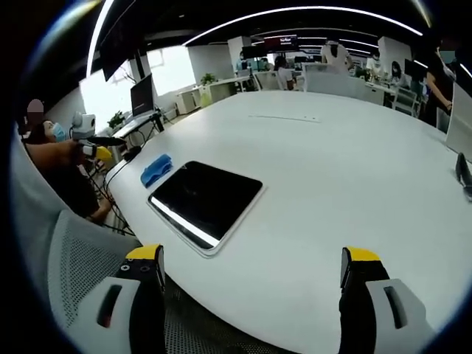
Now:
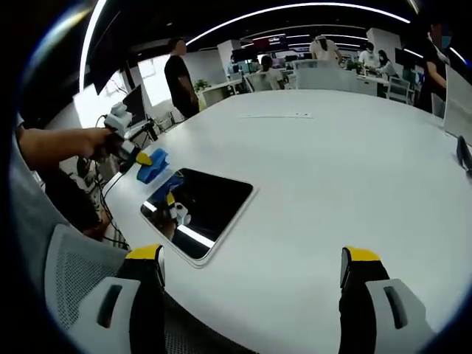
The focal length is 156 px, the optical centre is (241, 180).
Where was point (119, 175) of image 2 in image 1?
[123, 163]
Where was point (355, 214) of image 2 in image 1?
[354, 217]
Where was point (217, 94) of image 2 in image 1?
[224, 88]
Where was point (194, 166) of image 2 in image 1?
[203, 159]
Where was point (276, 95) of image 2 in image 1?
[284, 96]
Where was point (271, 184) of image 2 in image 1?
[278, 183]
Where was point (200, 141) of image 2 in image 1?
[208, 136]
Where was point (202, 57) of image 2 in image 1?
[211, 51]
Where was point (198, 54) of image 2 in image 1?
[207, 48]
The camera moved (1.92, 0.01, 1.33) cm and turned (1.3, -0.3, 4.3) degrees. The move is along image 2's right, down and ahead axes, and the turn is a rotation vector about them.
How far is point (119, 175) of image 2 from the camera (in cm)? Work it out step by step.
Match in image 1: (123, 163)
Lens distortion: too large to triangulate
Depth by eye ≈ 55.2 cm
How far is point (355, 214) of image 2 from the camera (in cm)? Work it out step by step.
Match in image 1: (354, 217)
Lens distortion: too large to triangulate
Depth by eye ≈ 17.8 cm
